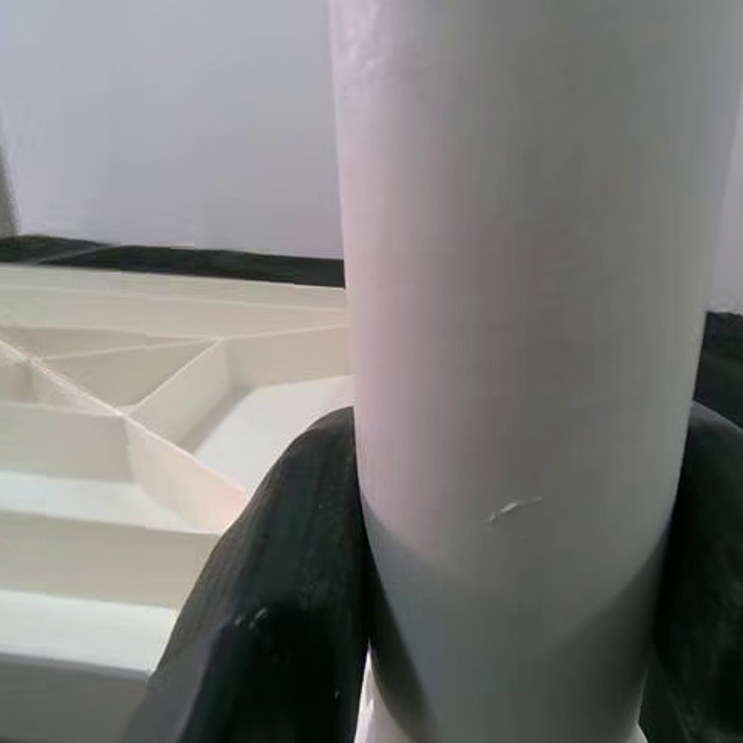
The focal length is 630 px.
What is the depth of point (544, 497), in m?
0.06
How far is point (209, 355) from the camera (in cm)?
37.2
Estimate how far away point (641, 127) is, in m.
0.05
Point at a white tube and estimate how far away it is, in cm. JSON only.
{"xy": [537, 146], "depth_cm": 5.2}
